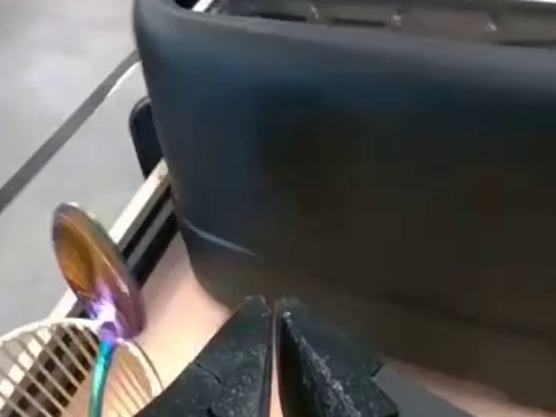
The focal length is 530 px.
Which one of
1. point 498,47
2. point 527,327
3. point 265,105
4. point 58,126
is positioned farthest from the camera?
point 58,126

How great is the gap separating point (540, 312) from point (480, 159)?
7.5cm

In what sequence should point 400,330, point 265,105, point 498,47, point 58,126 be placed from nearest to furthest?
point 498,47, point 265,105, point 400,330, point 58,126

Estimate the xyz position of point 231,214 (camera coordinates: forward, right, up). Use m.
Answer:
(0.226, -0.020, -0.003)

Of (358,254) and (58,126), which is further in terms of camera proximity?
(58,126)

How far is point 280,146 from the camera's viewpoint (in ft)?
0.609

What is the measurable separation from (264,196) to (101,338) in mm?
84

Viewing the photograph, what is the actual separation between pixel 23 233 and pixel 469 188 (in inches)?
58.58

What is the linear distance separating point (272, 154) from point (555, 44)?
0.313 ft

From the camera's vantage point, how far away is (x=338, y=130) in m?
0.171

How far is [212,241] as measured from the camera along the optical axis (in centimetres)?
24.5

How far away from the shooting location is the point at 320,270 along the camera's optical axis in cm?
23.1

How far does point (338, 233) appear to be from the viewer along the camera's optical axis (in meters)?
0.207

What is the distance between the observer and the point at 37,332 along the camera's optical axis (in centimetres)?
17.7

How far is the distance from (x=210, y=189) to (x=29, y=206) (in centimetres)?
146.2

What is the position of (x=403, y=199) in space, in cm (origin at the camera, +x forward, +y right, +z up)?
(18.2, 4.2, 0.3)

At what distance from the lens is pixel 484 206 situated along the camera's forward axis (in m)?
0.173

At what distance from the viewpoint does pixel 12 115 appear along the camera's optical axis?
5.907ft

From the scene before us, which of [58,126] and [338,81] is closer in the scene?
[338,81]

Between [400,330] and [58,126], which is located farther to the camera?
[58,126]

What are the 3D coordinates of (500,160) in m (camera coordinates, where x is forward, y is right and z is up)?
(0.159, 0.064, 0.014)

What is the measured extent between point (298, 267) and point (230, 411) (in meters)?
0.176

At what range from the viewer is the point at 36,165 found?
161.3cm
